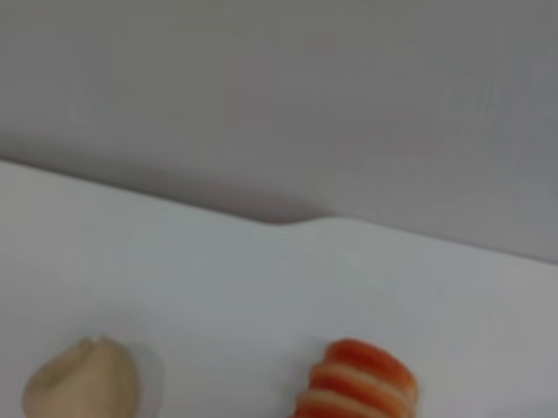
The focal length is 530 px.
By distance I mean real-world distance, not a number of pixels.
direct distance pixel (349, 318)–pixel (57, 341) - 185 mm
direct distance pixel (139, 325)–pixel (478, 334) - 212 mm
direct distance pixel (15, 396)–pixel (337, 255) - 218 mm
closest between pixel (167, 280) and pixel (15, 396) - Pixel (15, 396)
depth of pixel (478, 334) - 326 mm
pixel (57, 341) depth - 336 mm
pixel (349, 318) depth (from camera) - 336 mm
